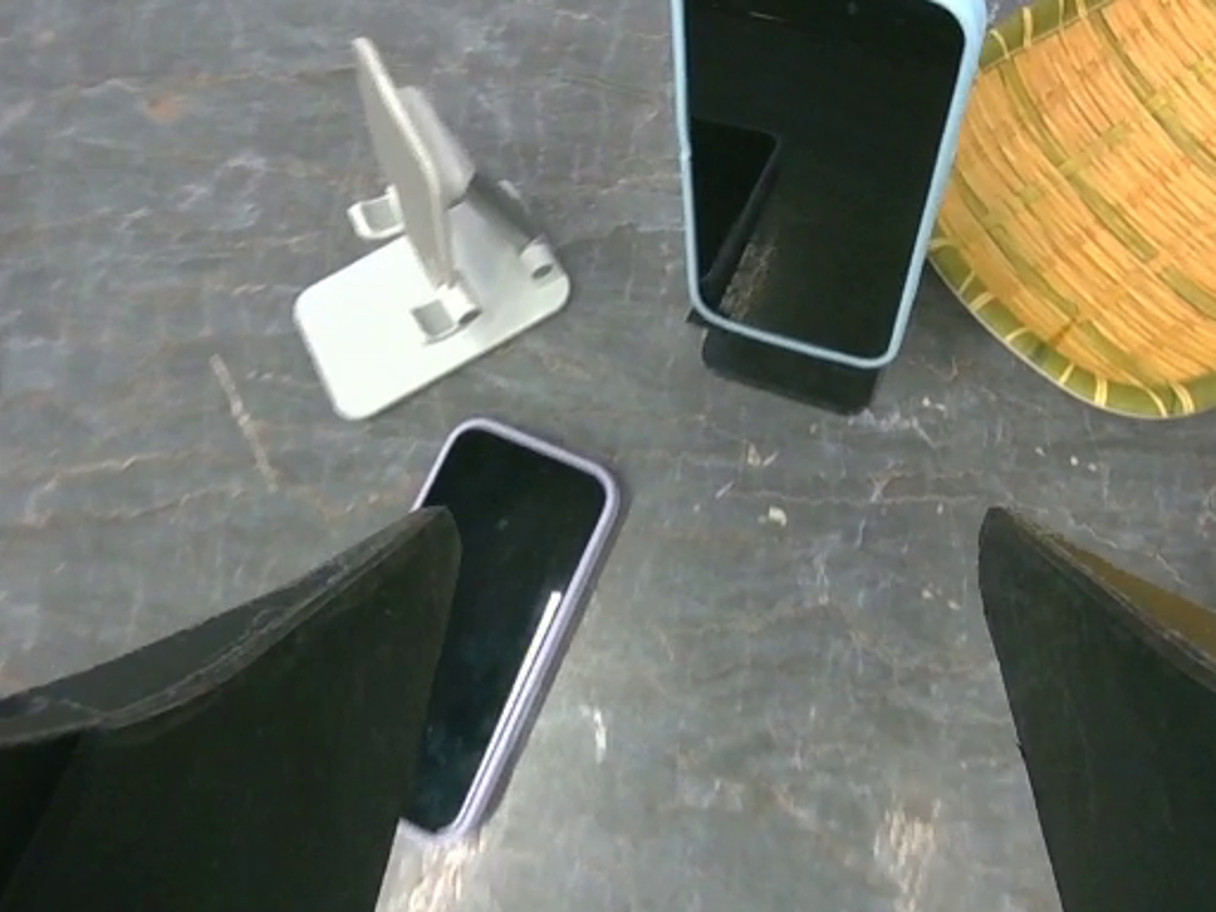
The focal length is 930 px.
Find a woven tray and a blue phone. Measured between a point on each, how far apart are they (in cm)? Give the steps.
Woven tray: pixel (1183, 162), depth ≈ 37.6 cm
Blue phone: pixel (822, 138), depth ≈ 24.5 cm
Difference across the image ≈ 16.3 cm
Depth difference = 37.6 - 24.5 = 13.1 cm
Total distance = √(difference across the image² + depth difference²) = √(16.3² + 13.1²) = 20.9 cm
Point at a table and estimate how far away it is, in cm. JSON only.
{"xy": [756, 780], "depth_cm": 34.0}
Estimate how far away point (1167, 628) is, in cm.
9.4
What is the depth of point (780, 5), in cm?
21.6
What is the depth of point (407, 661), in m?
0.13
